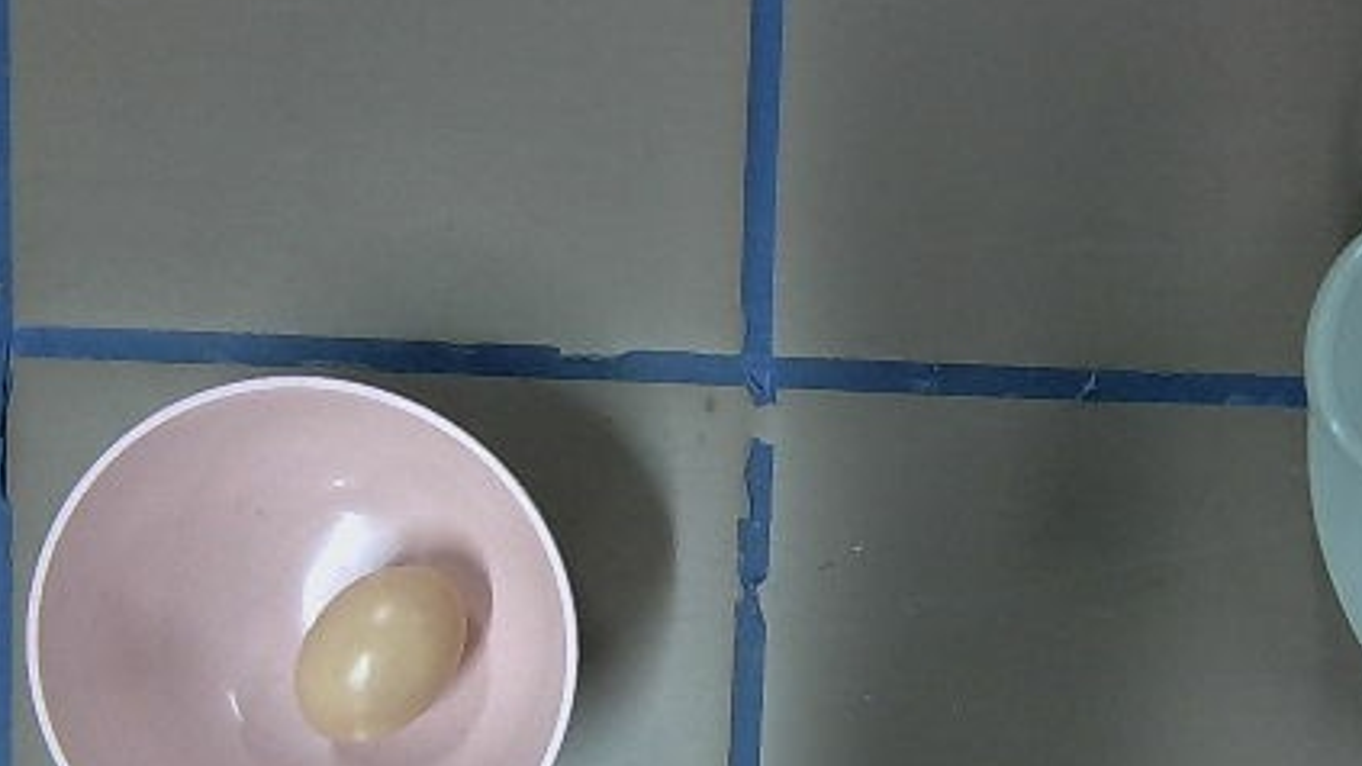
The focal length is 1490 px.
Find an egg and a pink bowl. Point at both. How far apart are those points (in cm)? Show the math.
Egg: at (378, 658), depth ≈ 43.7 cm
Pink bowl: at (198, 551), depth ≈ 45.3 cm
Gap across the image ≈ 6.7 cm
Depth gap = 45.3 - 43.7 = 1.6 cm
Total distance = sqrt(gap across the image^2 + depth gap^2) = sqrt(6.7^2 + 1.6^2) = 6.9 cm
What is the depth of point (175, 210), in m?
0.463
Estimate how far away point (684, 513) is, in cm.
47.2
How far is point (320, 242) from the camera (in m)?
0.464
